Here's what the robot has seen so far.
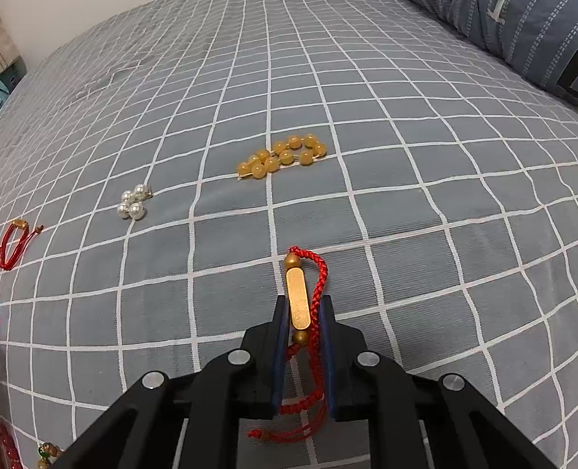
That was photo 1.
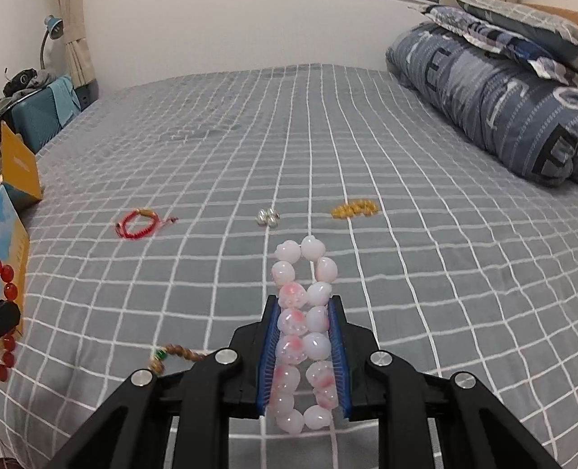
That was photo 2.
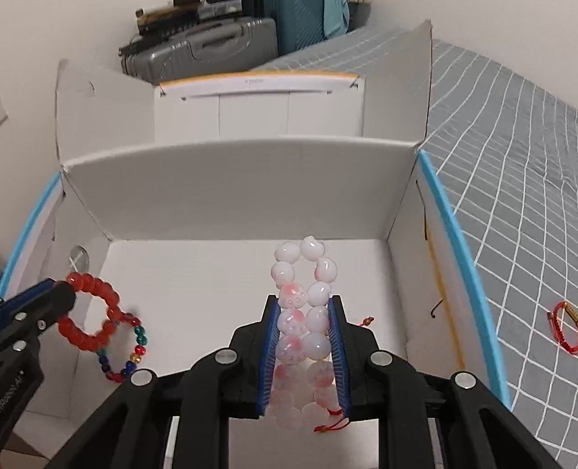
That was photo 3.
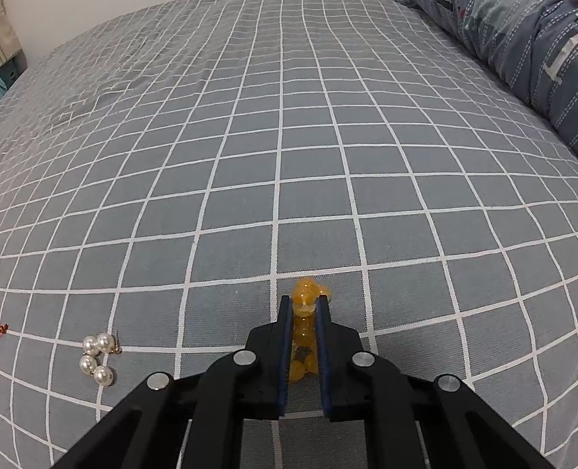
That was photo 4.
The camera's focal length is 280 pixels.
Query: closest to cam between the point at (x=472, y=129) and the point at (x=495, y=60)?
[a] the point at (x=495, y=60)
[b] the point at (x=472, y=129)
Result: [b] the point at (x=472, y=129)
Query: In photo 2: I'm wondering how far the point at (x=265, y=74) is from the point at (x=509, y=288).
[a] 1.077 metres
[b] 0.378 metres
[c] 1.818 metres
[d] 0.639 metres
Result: [a] 1.077 metres
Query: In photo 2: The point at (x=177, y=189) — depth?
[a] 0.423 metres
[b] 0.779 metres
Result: [a] 0.423 metres
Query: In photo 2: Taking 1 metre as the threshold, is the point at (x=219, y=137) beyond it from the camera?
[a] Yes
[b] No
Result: [b] No
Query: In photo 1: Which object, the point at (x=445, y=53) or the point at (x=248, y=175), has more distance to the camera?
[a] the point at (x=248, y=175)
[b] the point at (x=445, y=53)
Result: [b] the point at (x=445, y=53)
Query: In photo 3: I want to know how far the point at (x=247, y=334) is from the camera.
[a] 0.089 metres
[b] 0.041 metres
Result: [a] 0.089 metres
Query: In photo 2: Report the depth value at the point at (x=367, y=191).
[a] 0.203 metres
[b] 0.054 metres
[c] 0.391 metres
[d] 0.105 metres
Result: [c] 0.391 metres
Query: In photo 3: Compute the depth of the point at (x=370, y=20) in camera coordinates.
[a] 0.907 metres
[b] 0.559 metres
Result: [a] 0.907 metres
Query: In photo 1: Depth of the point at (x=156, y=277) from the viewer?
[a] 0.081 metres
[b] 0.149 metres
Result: [b] 0.149 metres
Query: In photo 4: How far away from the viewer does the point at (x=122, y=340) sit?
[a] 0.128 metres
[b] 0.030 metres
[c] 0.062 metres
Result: [a] 0.128 metres
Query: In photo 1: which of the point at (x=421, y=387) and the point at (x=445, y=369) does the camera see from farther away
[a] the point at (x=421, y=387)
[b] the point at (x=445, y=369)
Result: [b] the point at (x=445, y=369)
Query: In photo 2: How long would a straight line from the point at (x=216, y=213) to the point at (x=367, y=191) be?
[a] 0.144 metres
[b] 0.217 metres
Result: [b] 0.217 metres
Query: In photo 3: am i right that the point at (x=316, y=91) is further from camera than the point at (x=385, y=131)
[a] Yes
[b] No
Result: [a] Yes
